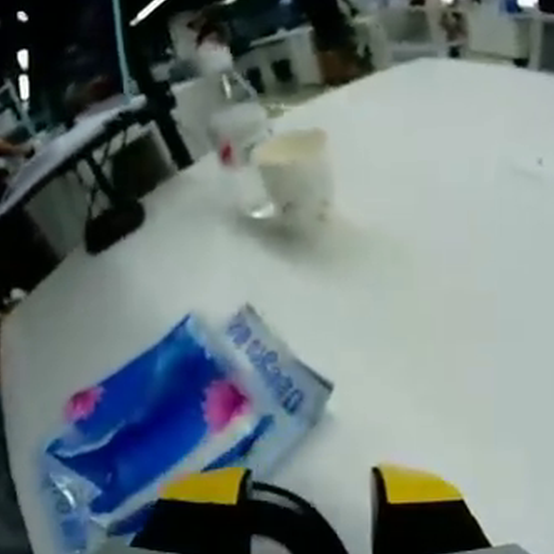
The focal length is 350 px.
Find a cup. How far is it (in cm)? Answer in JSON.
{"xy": [289, 161], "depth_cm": 24.8}
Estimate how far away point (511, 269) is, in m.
0.22
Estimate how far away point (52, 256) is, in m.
1.52
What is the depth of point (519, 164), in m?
0.31
